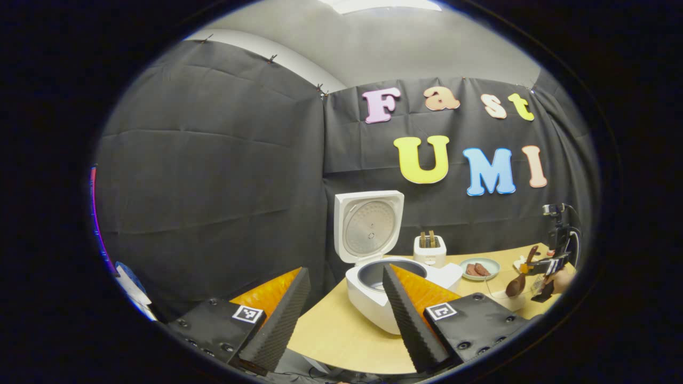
Question: Is the surface at (346, 310) located more distant from the camera compared to the surface at (456, 240)?
Answer: no

